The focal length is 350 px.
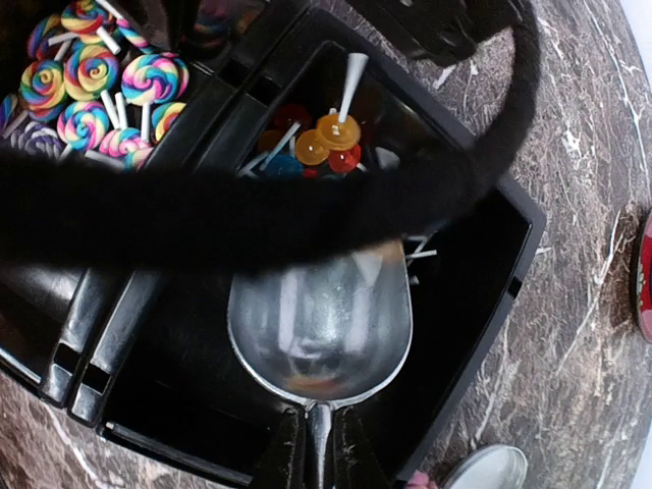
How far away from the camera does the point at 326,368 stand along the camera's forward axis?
10.8cm

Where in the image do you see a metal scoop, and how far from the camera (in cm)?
(321, 326), 11.7 cm

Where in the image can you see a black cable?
(254, 219)

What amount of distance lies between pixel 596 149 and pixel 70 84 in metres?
0.38

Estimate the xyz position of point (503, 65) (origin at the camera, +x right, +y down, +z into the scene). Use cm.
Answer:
(14.0, -13.4, 21.1)

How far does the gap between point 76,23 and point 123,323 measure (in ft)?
0.44

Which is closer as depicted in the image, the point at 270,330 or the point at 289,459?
the point at 289,459

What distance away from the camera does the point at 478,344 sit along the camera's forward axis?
0.380 feet

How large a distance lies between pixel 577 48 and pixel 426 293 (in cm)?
30.7

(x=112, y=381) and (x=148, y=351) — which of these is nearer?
(x=112, y=381)

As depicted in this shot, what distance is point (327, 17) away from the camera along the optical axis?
8.9 centimetres

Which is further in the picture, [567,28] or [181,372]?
[567,28]

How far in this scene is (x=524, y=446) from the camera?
0.22 m

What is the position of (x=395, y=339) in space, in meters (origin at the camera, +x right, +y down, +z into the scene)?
(0.026, 0.031, 0.109)

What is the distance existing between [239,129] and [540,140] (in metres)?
0.24

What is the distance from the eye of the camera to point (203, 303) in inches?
6.52

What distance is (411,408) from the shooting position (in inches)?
4.89

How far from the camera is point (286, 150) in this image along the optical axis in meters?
0.13

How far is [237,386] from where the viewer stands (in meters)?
0.17
